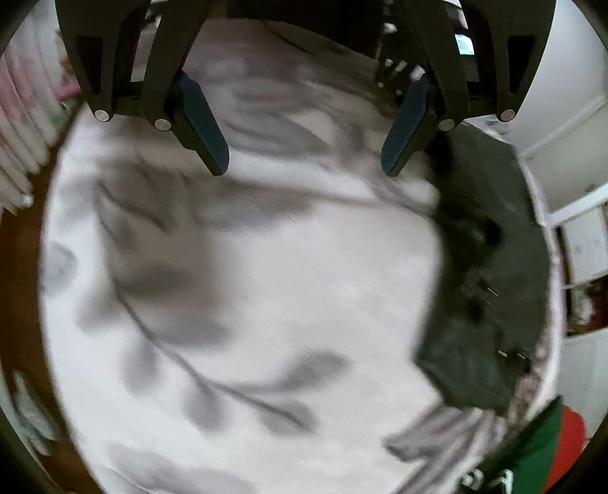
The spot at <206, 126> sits 85 millimeters from the camera.
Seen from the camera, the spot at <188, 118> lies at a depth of 69 millimeters.
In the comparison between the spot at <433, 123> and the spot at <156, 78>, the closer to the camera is the spot at <156, 78>.
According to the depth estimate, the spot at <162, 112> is 62 millimeters from the camera.
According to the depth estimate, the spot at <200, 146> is 86 millimeters from the camera.
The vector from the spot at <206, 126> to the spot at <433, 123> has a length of 90 millimeters.
